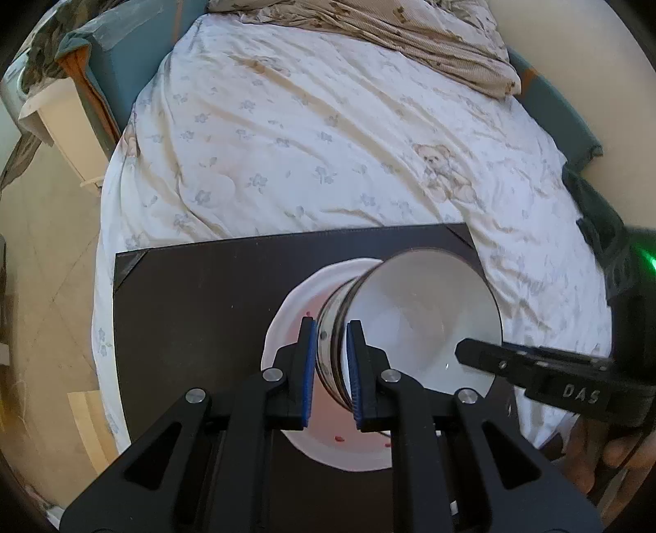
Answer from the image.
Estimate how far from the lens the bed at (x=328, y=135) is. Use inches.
14.0in
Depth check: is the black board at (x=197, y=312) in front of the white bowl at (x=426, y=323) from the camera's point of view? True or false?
false
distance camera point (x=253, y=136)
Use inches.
12.7in
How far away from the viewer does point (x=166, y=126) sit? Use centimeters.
28.4cm
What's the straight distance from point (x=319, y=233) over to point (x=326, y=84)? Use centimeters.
33.2cm
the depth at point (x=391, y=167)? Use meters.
0.359m
